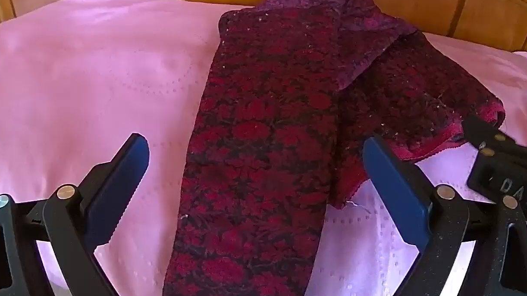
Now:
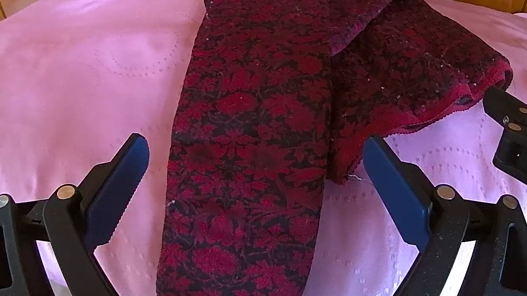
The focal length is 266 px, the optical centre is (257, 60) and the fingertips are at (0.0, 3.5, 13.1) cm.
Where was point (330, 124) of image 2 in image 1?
[334, 155]
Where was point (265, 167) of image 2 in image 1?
[274, 190]
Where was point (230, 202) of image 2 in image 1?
[240, 219]
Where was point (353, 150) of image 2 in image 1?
[353, 179]
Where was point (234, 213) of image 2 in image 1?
[244, 229]
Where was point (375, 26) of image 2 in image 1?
[379, 65]
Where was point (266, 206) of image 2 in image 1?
[273, 224]
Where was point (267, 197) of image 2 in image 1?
[275, 216]
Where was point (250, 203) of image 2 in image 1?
[259, 220]
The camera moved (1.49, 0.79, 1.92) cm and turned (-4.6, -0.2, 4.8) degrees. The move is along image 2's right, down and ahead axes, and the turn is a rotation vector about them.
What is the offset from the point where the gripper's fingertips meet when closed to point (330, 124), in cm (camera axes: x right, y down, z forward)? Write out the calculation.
In image 1: (334, 155)
Lens distortion: too large to triangulate
Depth by eye ≈ 16.6 cm
Right of the camera ≈ 4.8 cm
Down from the camera ≈ 4.2 cm
From the fingertips = (right, down, depth) - fingertips = (4.8, 4.2, 16.6) - (0.0, 3.5, 13.1) = (4.8, 0.7, 3.5) cm
Would closing now pinch that exact spot? no
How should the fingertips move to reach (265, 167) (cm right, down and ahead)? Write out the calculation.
In image 1: (274, 190)
Lens distortion: too large to triangulate
Depth by eye ≈ 16.6 cm
Right of the camera ≈ 0.5 cm
Down from the camera ≈ 7.1 cm
From the fingertips = (right, down, depth) - fingertips = (0.5, 7.1, 16.6) - (0.0, 3.5, 13.1) = (0.5, 3.6, 3.5) cm
Would closing now pinch that exact spot? no
